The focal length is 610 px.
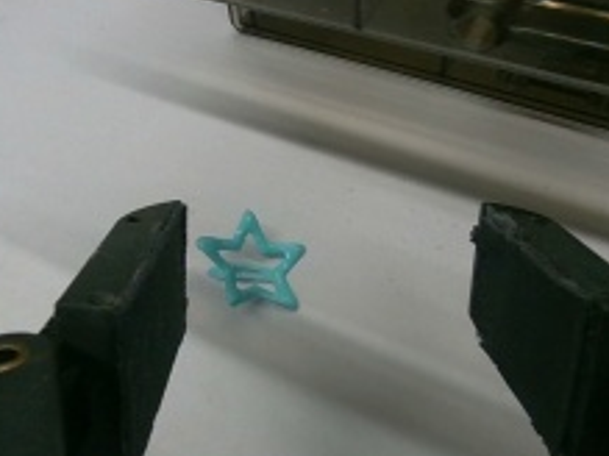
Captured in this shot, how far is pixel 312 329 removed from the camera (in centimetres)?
15.2

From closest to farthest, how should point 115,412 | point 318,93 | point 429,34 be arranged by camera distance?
point 115,412
point 429,34
point 318,93

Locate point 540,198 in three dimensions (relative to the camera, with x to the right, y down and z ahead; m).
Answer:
(0.067, -0.008, 0.174)

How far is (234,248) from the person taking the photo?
16.1 centimetres

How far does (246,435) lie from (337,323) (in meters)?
0.04

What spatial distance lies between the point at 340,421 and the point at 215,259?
5.1cm

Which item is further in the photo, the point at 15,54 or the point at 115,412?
the point at 15,54

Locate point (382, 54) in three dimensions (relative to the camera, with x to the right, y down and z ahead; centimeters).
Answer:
(2.6, -5.9, 20.6)

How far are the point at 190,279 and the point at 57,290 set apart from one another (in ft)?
0.12

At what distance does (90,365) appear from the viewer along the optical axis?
0.223ft

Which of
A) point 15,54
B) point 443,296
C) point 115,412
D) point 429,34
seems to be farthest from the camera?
point 15,54

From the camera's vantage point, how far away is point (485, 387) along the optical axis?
0.14 meters

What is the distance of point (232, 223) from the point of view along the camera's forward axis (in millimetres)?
173

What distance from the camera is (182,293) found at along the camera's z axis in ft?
0.32

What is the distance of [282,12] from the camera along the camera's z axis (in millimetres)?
117

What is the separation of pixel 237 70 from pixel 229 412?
0.12 metres

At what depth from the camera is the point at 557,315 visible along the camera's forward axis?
0.08m

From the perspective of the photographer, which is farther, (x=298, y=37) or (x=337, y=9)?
(x=298, y=37)

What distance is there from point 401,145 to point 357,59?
4.3 cm

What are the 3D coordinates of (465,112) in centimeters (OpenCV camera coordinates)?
(5.2, -3.7, 19.6)

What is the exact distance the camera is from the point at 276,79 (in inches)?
8.33

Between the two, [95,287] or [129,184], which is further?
[129,184]

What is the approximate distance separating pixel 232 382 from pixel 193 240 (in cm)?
4.5
